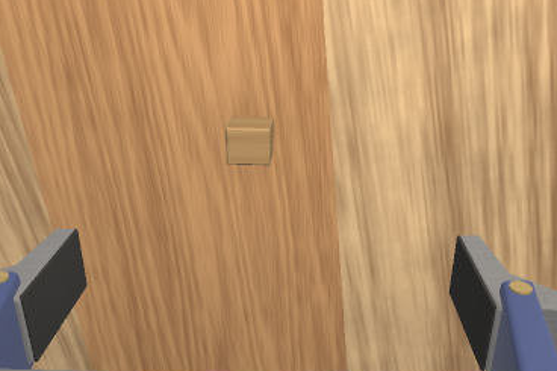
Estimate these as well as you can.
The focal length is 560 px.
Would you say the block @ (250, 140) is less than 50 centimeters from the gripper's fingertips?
Yep
